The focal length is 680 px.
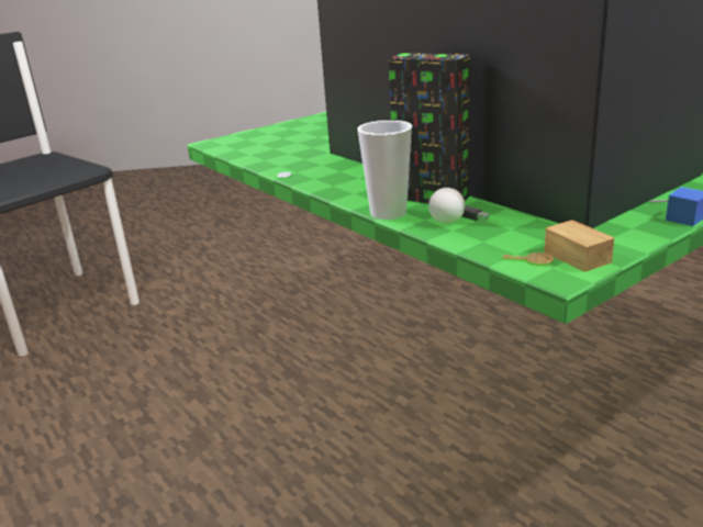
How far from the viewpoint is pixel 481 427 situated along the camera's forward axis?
1.59m

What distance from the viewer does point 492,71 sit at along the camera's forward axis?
81.6 cm

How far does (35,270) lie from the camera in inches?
101.02

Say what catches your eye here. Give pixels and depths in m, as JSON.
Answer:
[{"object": "ball", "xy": [446, 205], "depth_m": 0.805}, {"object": "block", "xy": [685, 206], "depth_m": 0.773}, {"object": "key", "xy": [533, 259], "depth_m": 0.719}]

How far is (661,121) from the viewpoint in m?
0.81

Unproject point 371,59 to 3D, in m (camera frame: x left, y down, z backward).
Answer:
(-0.029, -0.292, -0.980)

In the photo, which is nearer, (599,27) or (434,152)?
(599,27)

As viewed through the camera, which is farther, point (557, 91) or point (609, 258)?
point (557, 91)

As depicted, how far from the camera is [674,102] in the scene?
2.692 feet

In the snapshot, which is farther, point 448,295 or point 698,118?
point 448,295

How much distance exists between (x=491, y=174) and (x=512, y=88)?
11.5 centimetres

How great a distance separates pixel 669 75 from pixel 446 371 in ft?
3.72

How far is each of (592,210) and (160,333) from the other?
5.197 ft

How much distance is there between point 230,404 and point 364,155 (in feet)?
3.54

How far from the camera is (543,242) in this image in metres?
0.77

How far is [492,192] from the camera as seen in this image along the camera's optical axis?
0.88m

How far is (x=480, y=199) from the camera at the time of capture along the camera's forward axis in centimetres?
89.8

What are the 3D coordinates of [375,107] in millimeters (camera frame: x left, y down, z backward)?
(-35, -231, -1008)
